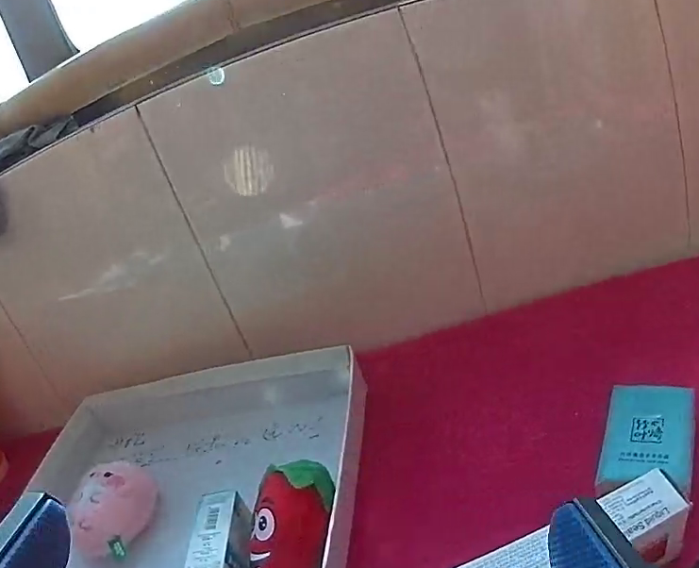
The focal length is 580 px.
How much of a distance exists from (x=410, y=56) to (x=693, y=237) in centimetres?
28.1

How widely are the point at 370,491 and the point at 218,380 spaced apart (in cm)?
16.3

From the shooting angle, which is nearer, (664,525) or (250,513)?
(664,525)

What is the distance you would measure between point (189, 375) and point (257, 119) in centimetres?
20.4

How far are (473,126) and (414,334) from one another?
17.2 centimetres

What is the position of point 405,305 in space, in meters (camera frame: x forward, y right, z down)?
(0.460, 0.044, 0.016)

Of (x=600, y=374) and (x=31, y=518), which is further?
(x=600, y=374)

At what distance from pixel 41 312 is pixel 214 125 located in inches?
8.92

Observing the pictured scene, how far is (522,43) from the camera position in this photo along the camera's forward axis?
0.376 meters

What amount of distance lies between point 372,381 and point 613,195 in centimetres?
24.1

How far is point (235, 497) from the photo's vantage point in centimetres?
31.3

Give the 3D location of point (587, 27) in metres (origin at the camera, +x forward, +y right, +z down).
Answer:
(0.370, 0.173, -0.188)

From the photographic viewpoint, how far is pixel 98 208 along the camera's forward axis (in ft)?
1.372

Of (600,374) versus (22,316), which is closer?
(600,374)

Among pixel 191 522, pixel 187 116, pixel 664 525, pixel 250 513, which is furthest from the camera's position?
pixel 187 116

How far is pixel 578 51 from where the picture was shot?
37.7 cm

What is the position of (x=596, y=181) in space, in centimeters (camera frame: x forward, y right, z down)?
(41.8, 19.1, -8.2)

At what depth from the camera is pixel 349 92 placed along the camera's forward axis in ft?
1.282

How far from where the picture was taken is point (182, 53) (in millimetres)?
405

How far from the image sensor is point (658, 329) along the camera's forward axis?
0.375 m

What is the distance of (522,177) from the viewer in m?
0.418

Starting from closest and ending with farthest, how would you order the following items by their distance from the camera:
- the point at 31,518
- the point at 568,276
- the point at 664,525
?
the point at 31,518, the point at 664,525, the point at 568,276

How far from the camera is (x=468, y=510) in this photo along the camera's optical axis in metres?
0.303
